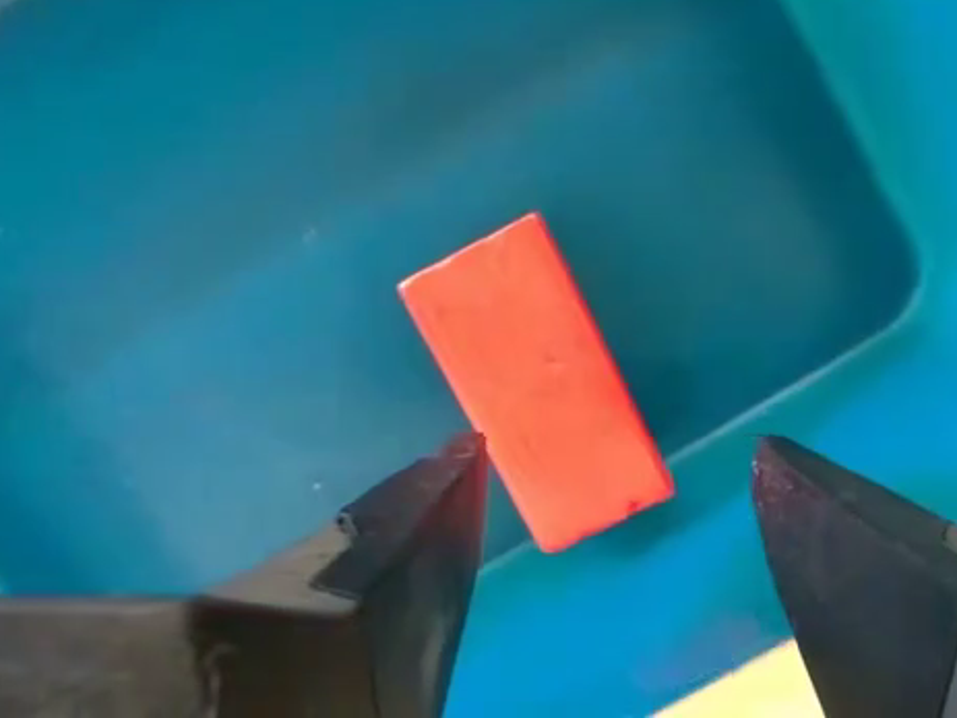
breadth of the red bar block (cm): 2.9
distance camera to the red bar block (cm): 12.6
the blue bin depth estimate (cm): 15.4
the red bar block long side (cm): 6.0
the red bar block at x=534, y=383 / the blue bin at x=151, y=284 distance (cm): 9.7
